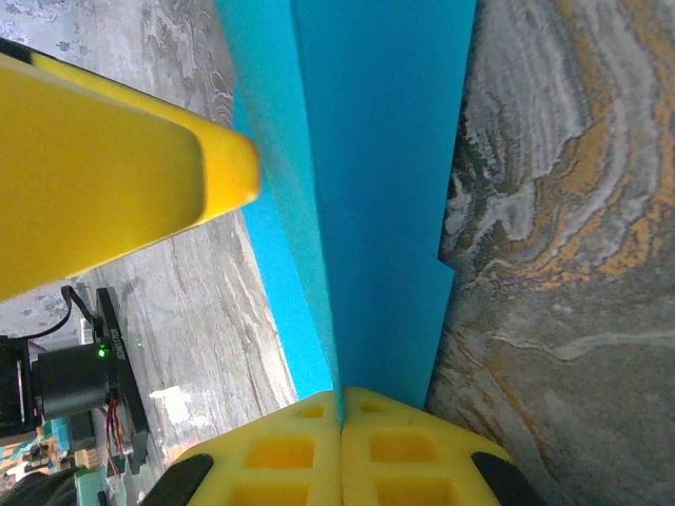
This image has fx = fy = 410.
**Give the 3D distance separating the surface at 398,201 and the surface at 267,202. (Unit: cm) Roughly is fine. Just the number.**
5

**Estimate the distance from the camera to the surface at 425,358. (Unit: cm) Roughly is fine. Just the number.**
8

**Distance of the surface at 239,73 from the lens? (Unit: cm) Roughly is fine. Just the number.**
13

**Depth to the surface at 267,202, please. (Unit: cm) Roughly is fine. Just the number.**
12

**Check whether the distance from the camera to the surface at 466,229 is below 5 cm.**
no

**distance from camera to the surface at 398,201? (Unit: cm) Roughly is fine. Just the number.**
8

